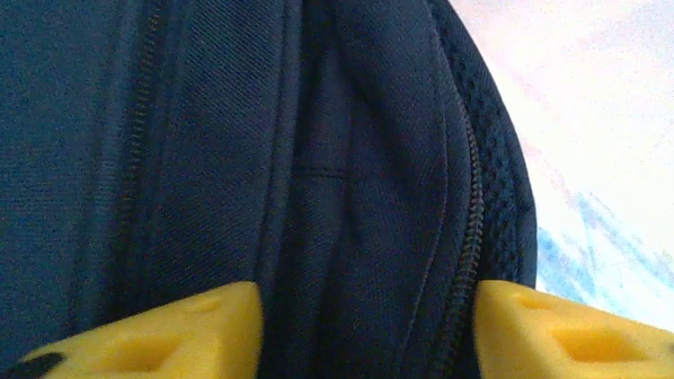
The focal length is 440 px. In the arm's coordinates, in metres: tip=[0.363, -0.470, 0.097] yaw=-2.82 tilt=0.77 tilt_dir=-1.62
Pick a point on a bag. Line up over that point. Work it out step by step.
Bag: at (249, 95)
Where the gripper would land: (304, 286)
Gap right in the image ≈ -0.026 m
Gap up in the image ≈ 0.046 m
Image right, in the arm's axes = (cos(yaw), sin(yaw)) = (cos(-2.82), sin(-2.82)) = (-0.949, -0.316)
Image up, in the arm's axes = (-sin(yaw), cos(yaw)) = (0.316, -0.949)
Move = gap right × image right + gap up × image up = -0.026 × (-0.949, -0.316) + 0.046 × (0.316, -0.949) = (0.039, -0.035) m
Target = tip + move = (0.363, -0.470) + (0.039, -0.035) = (0.402, -0.505) m
Length of the move = √(0.039² + (-0.035)²) = 0.052 m
Already lined up (within 0.02 m)? 0.052 ≥ 0.02, so no
